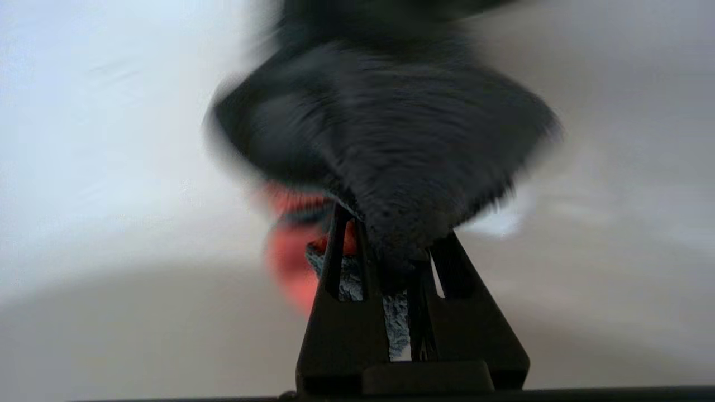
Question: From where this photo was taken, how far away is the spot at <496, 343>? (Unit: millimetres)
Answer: Its depth is about 74 mm.

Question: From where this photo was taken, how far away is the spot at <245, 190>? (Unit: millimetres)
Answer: Its depth is about 199 mm.

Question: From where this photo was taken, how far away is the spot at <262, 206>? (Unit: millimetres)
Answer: Its depth is about 206 mm.

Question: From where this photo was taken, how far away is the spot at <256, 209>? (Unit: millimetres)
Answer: Its depth is about 206 mm.

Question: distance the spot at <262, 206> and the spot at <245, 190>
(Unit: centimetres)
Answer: Roughly 1.4 cm.

